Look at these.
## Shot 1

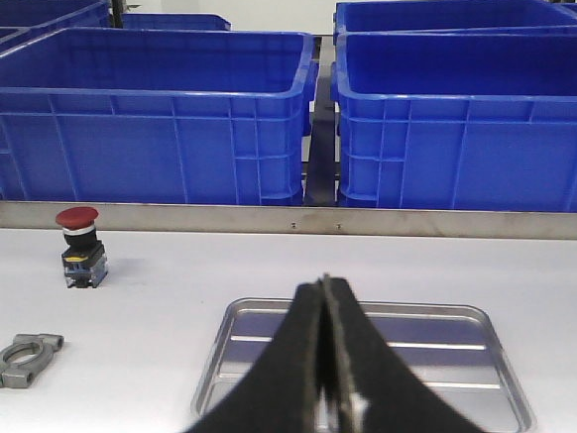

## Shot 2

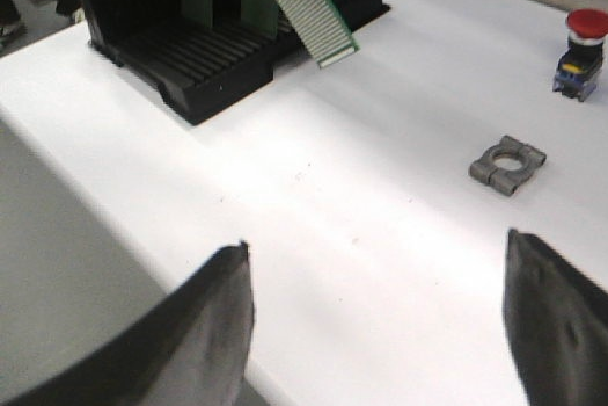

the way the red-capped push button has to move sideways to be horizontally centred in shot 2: left.
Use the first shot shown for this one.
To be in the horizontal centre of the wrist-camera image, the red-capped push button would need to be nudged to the right.
